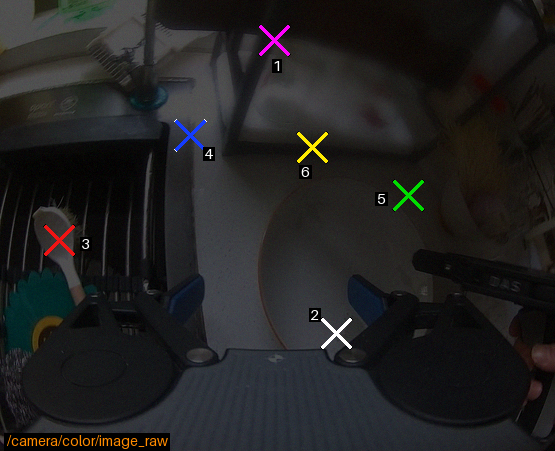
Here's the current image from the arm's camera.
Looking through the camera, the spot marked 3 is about 20 cm away.
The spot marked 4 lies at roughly 25 cm from the camera.
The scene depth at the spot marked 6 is 28 cm.
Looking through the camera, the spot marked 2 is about 21 cm away.
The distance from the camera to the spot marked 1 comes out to 14 cm.
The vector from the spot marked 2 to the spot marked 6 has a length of 19 cm.
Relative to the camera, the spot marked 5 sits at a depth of 32 cm.
